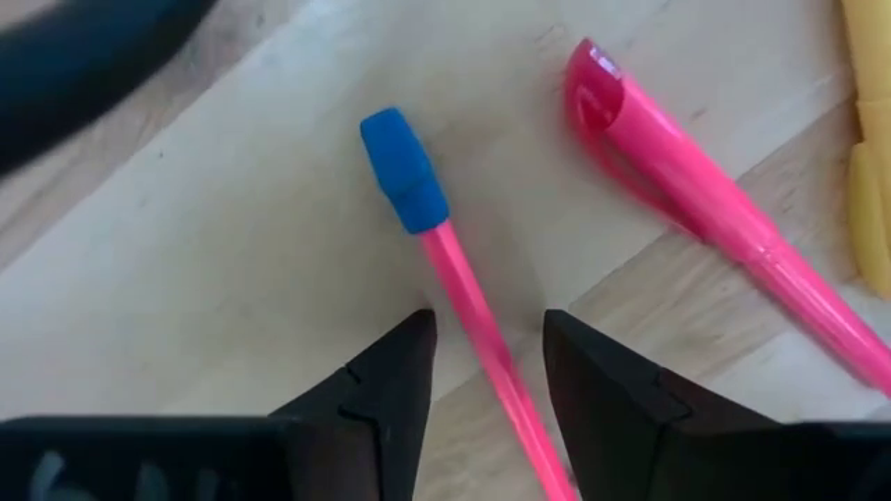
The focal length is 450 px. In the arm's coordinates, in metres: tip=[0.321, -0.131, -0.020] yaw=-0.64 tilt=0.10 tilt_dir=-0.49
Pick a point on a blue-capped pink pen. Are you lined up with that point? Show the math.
Blue-capped pink pen: at (460, 284)
Where the gripper would land: (490, 333)
Error right in the picture ≈ -0.009 m
Error up in the picture ≈ 0.018 m
Picture right, in the arm's axes = (cos(yaw), sin(yaw)) = (cos(-0.64), sin(-0.64)) = (0.802, -0.597)
Picture up, in the arm's axes = (-sin(yaw), cos(yaw)) = (0.597, 0.802)
Move = error right × picture right + error up × picture up = -0.009 × (0.802, -0.597) + 0.018 × (0.597, 0.802) = (0.004, 0.020) m
Target = tip + move = (0.321, -0.131) + (0.004, 0.020) = (0.325, -0.111) m
Distance to move = √(0.004² + 0.020²) = 0.02040 m
Lined up (within 0.02 m)? 0.02040 ≥ 0.02, so no
